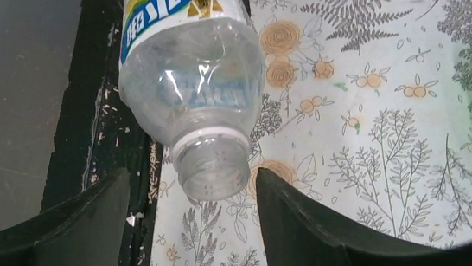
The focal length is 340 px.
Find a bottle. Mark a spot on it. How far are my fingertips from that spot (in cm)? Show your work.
Where the fingertips would meet: pixel (192, 176), depth ≈ 14.9 cm
Bottle: pixel (192, 63), depth ≈ 13.4 cm
Forward = object depth − fingertip depth = 13.4 − 14.9 = -1.5 cm
Right of the fingertips ≈ 0.0 cm
Down from the fingertips ≈ -4.6 cm
Total distance = √(forward² + right² + down²) = √((-1.5)² + 0.0² + (-4.6)²) = 4.8 cm
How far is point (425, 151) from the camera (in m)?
0.267
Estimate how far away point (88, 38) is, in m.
0.433
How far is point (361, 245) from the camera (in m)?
0.068
